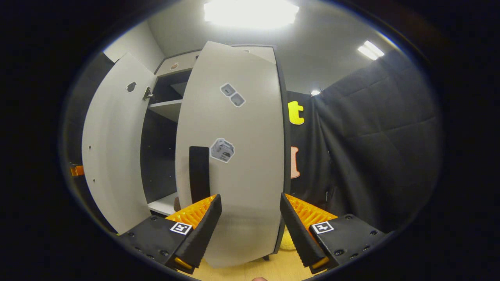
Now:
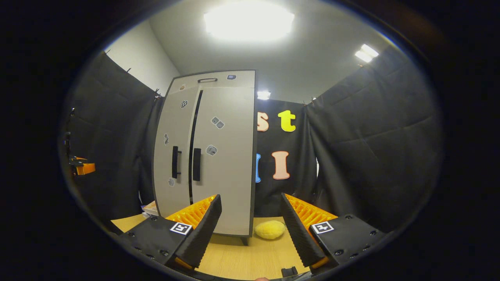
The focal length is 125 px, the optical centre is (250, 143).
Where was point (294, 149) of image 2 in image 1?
[304, 144]
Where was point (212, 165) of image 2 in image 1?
[224, 176]
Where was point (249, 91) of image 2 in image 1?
[270, 69]
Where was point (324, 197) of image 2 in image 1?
[339, 197]
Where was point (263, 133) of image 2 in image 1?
hidden
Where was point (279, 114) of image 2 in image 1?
[287, 105]
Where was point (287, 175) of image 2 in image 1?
[297, 174]
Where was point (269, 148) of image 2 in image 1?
hidden
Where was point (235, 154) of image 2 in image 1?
[261, 156]
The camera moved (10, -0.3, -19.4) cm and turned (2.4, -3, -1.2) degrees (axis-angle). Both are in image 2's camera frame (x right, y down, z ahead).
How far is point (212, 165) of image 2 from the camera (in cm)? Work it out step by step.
Same point in image 1: (224, 176)
Lens distortion: too large to triangulate
Depth ≈ 45.8 cm
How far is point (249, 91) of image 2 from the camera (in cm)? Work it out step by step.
Same point in image 1: (270, 69)
Lens distortion: too large to triangulate
Depth ≈ 54.3 cm
